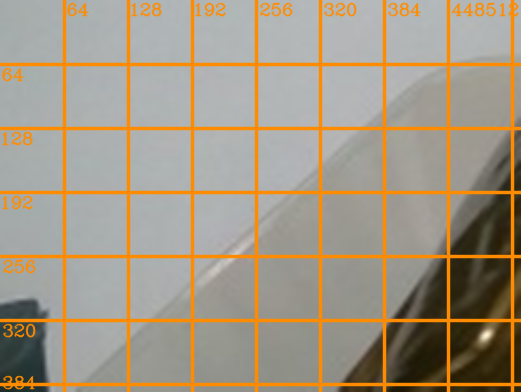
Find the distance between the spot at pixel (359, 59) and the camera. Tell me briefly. 12.4 in from the camera.
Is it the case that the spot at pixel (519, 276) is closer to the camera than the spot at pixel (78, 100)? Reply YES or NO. YES
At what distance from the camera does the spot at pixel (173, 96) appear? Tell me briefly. Looks like 12.8 in.
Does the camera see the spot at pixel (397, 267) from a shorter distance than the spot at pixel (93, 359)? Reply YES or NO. YES
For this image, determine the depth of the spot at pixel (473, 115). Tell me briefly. 7.1 in from the camera.
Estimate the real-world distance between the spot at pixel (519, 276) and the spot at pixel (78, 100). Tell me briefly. Somewhere around 11.4 in.
